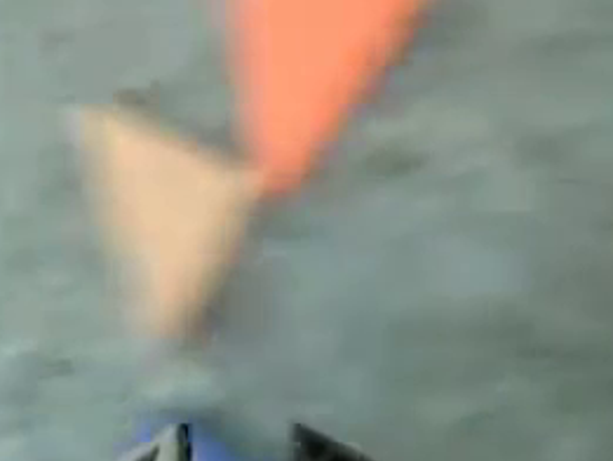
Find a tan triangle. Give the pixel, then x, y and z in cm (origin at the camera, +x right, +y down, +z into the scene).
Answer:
[167,210], at (-2.3, -0.3, 17.8)

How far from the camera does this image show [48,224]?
0.607ft

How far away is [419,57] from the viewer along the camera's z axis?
184 mm

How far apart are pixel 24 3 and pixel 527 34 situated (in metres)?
0.089

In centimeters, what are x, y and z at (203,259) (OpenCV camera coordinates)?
(-1.7, 0.5, 17.5)

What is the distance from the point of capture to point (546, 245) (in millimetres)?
174

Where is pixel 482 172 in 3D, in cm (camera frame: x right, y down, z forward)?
(2.9, -0.9, 17.8)

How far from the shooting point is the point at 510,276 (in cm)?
17.3

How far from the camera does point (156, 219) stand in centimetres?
17.8

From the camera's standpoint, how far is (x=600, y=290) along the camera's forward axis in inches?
6.73

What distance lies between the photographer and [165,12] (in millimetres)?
192

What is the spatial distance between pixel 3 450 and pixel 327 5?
0.306ft

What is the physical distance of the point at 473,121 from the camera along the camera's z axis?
0.591 ft

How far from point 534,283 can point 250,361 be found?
48 mm

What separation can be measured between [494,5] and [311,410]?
75 millimetres
